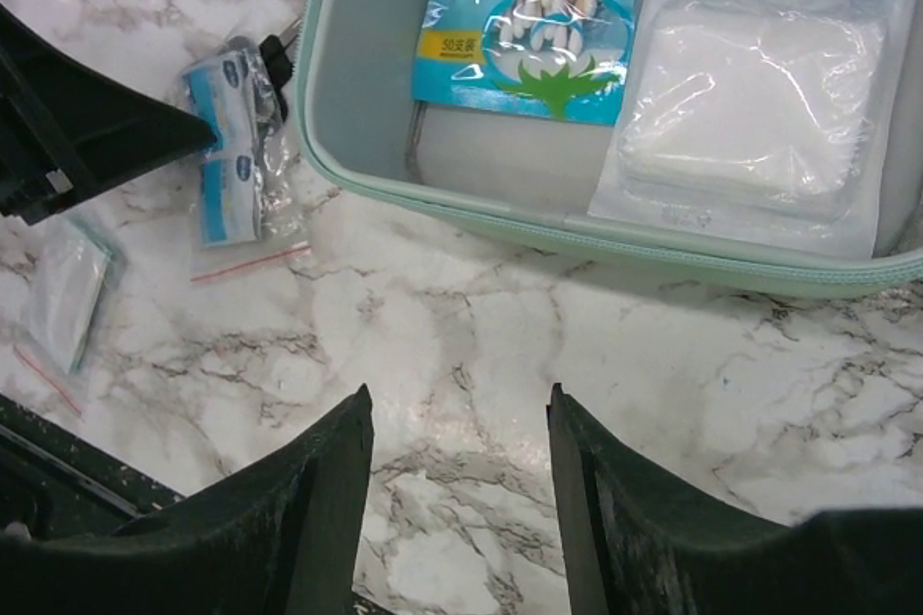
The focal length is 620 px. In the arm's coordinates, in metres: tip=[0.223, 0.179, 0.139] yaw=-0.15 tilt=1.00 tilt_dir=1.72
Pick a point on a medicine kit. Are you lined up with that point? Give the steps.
Medicine kit: at (865, 178)
Going straight down, the gripper lands at: (593, 388)
Error right in the picture ≈ 0.102 m
Error up in the picture ≈ 0.071 m
Picture right, in the arm's axes = (cos(yaw), sin(yaw)) = (cos(-0.15), sin(-0.15)) = (0.989, -0.149)
Picture up, in the arm's axes = (-sin(yaw), cos(yaw)) = (0.149, 0.989)
Move = error right · picture right + error up · picture up = 0.102 · (0.989, -0.149) + 0.071 · (0.149, 0.989) = (0.111, 0.055) m
Goal = tip + move = (0.223, 0.179) + (0.111, 0.055) = (0.334, 0.234) m
Distance to move = √(0.111² + 0.055²) = 0.124 m
Lined up (within 0.02 m)? 0.124 ≥ 0.02, so no
